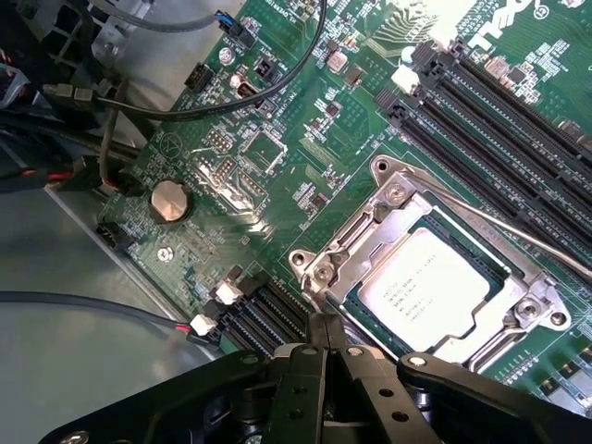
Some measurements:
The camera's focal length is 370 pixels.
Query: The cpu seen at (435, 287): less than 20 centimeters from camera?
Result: Yes
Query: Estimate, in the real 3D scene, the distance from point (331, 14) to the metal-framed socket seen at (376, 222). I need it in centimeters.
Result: 9.3
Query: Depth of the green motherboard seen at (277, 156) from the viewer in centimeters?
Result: 16.9
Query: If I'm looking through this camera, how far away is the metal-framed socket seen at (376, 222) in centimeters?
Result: 15.6
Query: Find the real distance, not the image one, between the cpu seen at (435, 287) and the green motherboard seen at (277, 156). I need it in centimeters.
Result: 9.0
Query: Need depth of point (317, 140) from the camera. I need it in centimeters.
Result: 16.4
